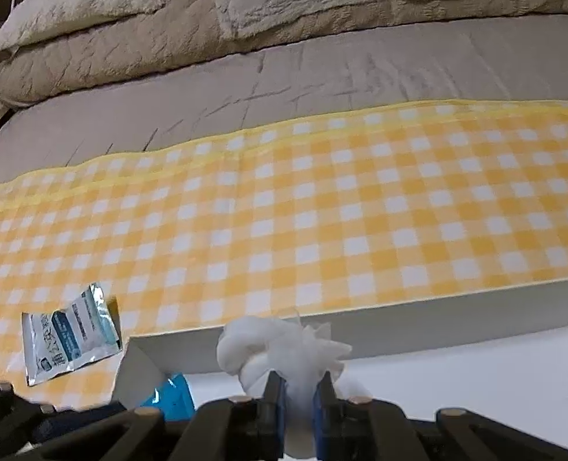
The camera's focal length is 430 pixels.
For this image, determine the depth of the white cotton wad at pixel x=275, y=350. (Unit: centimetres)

about 12.9 centimetres

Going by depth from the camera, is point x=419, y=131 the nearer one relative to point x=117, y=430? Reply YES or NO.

NO

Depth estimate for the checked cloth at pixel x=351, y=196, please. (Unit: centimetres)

about 38.0 centimetres

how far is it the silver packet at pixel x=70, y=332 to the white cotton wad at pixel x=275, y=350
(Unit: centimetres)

about 26.8 centimetres

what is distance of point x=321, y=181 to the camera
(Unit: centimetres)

about 40.2 centimetres

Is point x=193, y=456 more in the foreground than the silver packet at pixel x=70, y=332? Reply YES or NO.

YES

